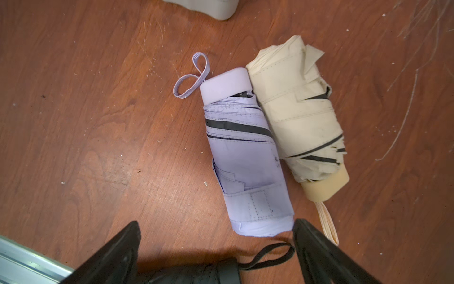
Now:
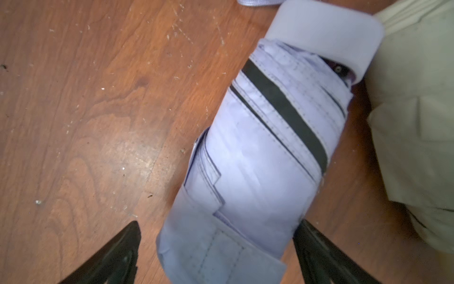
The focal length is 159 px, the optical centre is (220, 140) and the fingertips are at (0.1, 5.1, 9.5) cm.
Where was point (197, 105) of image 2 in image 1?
[166, 113]
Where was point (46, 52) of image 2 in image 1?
[71, 87]
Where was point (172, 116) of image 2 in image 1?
[151, 120]
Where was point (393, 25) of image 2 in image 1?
[252, 70]
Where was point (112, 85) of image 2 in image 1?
[113, 104]
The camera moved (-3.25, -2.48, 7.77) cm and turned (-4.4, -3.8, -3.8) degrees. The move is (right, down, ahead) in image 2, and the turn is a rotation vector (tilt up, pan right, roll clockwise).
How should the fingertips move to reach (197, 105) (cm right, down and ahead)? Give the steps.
In image 1: (166, 113)
Lens distortion: small
With the camera's turn undone = (166, 113) rotated by (4.4, 3.8, 3.8) degrees = (179, 98)
Disparity in x = 179 - 197 = -18 px
Pixels from centre = 179 - 220 = -41 px
Depth = (focal length * move right - pixels from centre * move ahead) / disparity = (159 * (-3.25) - (-41) * 7.77) / (-18) = (-516.75 - (-318.57)) / (-18) = -198.18 / (-18) = 11.0 cm
Right of the camera ≈ -1.6 cm
Down from the camera ≈ -2.2 cm
Offset = (right, down, depth) - fingertips = (-1.6, -2.2, 11.0) - (0.1, 5.1, 9.5) = (-1.7, -7.3, 1.5) cm
Would closing now pinch that exact spot? no
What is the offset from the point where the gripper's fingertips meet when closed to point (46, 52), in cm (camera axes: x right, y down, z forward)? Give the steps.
In image 1: (71, 87)
Lens distortion: small
With the camera's turn undone = (71, 87) rotated by (4.4, 3.8, 3.8) degrees = (90, 67)
Disparity in x = 90 - 46 = 44 px
Pixels from centre = 90 - 220 = -130 px
Depth = (focal length * move right - pixels from centre * move ahead) / disparity = (159 * (-3.25) - (-130) * 7.77) / 44 = (-516.75 - (-1010.1)) / 44 = 493.35 / 44 = 11.2 cm
Right of the camera ≈ -12.3 cm
Down from the camera ≈ -5.7 cm
Offset = (right, down, depth) - fingertips = (-12.3, -5.7, 11.2) - (0.1, 5.1, 9.5) = (-12.4, -10.8, 1.7) cm
Would closing now pinch that exact spot? no
